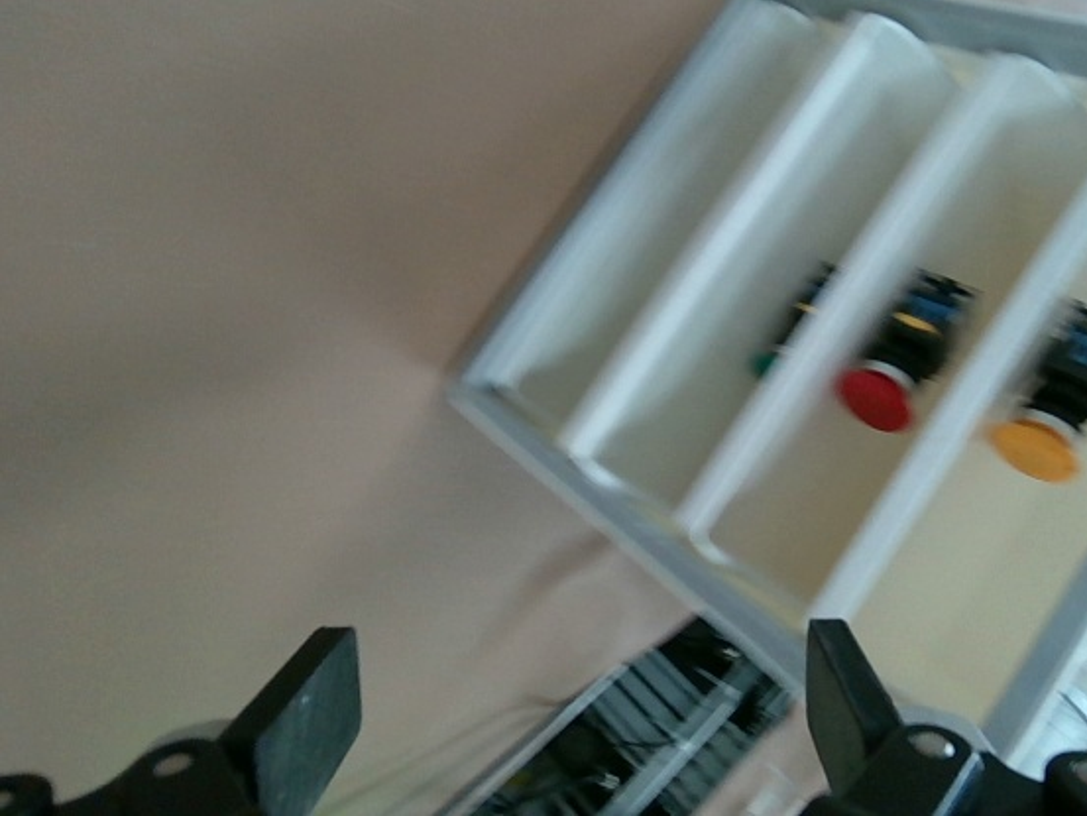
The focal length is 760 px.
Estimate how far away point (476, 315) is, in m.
0.395
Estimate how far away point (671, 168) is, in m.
0.401
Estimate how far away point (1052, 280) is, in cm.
28.5
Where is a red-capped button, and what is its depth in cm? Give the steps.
Position in the image: (893, 364)
Edge pixels: (861, 420), (944, 277)
Size in pixels = √((944 − 861)² + (420 − 277)²) = 165 px
Physical size ≈ 7.7 cm
Distance from the camera = focal length × physical size ÷ size in pixels = 760 × 7.7 ÷ 165 = 35.5 cm
